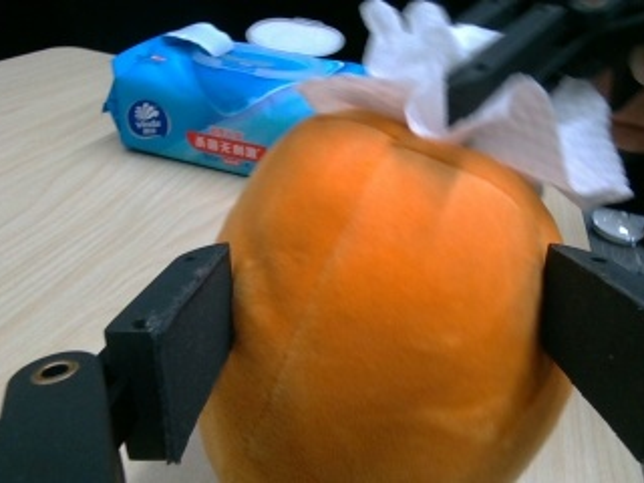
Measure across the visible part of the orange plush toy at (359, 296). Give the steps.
True size: about 6.4 cm
Edges: (236, 296), (540, 296)
Size in the image = 540 - 236 = 304 px
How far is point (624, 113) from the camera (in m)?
0.173
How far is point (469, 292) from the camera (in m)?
0.083
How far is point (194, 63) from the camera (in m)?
0.311
